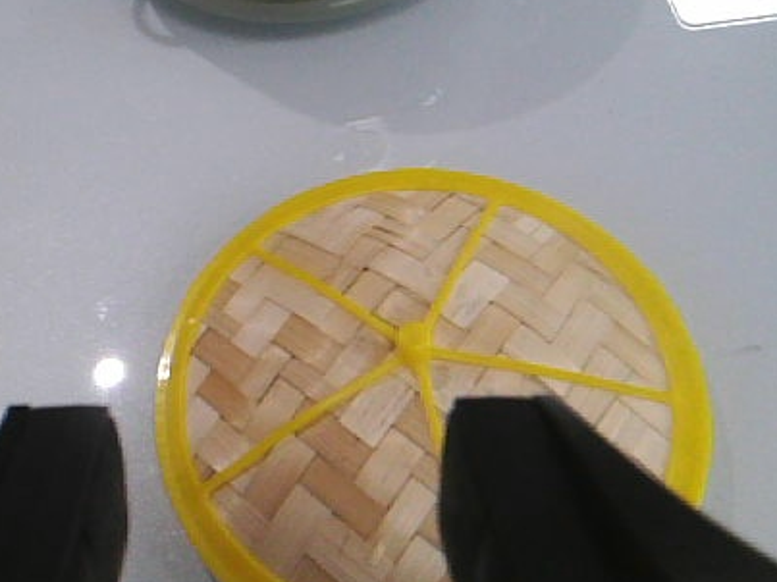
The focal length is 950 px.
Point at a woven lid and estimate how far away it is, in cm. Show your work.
Position in the image: (390, 295)
Opposite edges: (211, 566), (624, 246)
Size in pixels = sqrt((624 - 211)**2 + (566 - 246)**2) = 522 px
Actual size ~ 22.2 cm
Depth = focal length * actual size / size in pixels = 950 * 22.2 / 522 = 40.4 cm
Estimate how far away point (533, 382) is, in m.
0.37
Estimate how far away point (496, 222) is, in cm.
42.9
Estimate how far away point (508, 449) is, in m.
0.09
